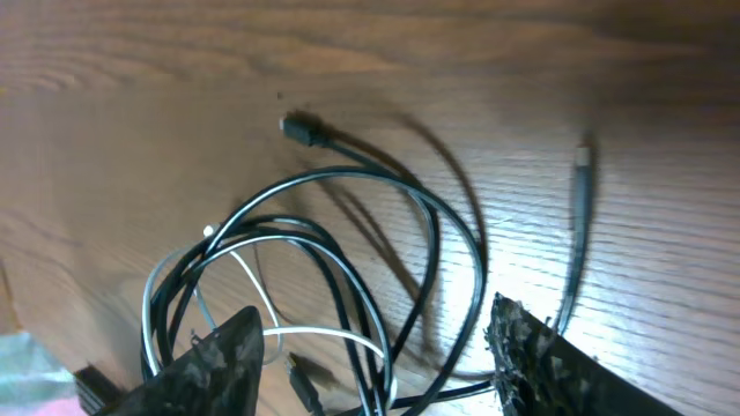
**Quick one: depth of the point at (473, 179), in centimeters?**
16 centimeters.

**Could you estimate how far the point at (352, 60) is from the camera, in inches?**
7 inches.

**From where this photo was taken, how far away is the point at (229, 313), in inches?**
12 inches.

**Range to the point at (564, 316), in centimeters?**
15 centimeters.

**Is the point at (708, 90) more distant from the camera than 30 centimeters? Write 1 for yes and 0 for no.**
0

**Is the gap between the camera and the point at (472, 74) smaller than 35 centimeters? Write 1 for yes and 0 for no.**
1

